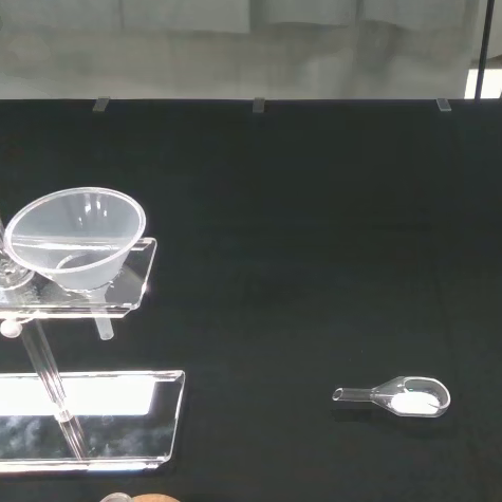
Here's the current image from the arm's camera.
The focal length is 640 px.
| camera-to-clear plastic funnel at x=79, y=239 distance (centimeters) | 47.6 |
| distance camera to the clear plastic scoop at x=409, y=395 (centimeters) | 59.3 |
